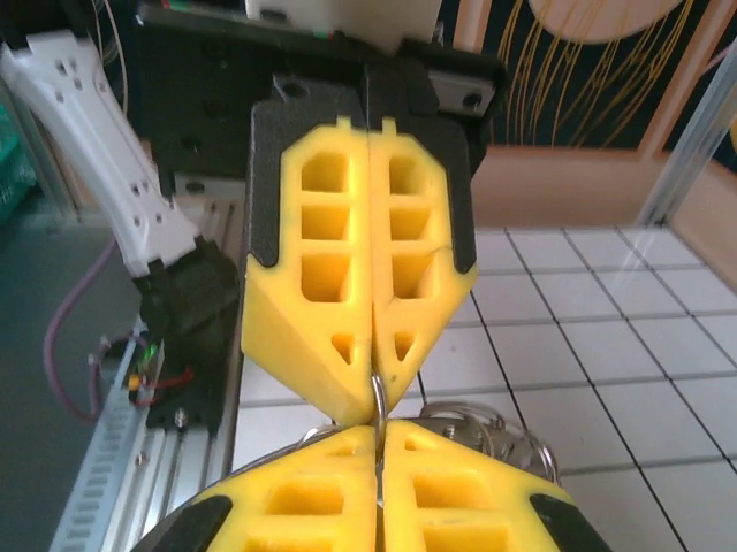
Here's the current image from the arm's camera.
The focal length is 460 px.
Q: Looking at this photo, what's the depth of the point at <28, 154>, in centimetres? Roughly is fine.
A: roughly 64 cm
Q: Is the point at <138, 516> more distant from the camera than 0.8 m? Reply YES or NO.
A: NO
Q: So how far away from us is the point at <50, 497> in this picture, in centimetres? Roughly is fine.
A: roughly 40 cm
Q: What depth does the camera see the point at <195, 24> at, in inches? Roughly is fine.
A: roughly 4 in
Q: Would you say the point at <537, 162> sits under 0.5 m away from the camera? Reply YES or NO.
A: NO
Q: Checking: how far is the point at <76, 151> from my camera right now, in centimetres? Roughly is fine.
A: roughly 37 cm
